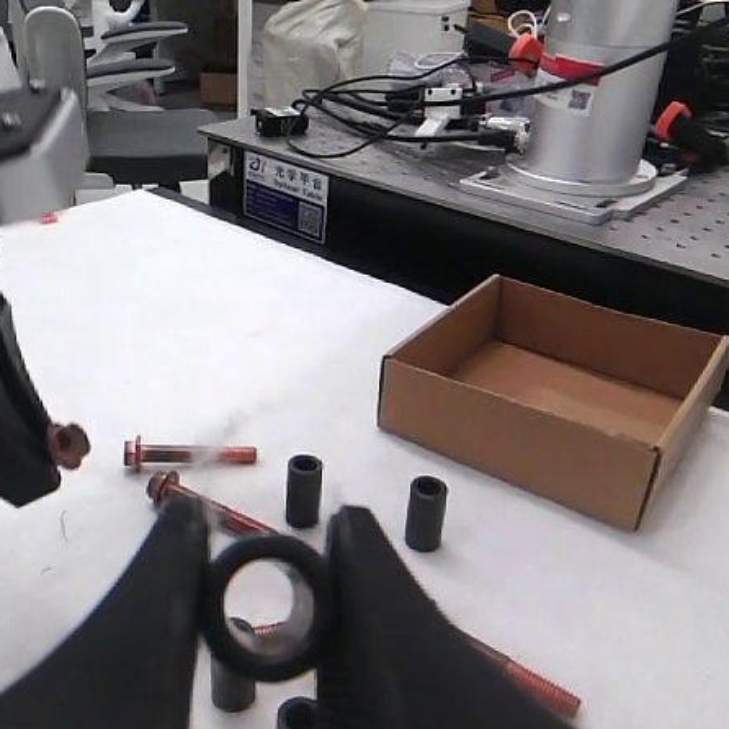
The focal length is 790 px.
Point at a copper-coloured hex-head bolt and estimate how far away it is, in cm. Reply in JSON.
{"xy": [141, 453], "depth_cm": 42.4}
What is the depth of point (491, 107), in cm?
72.8
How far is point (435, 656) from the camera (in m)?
0.080
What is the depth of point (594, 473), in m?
0.391
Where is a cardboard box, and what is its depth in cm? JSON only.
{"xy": [572, 399], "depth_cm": 49.3}
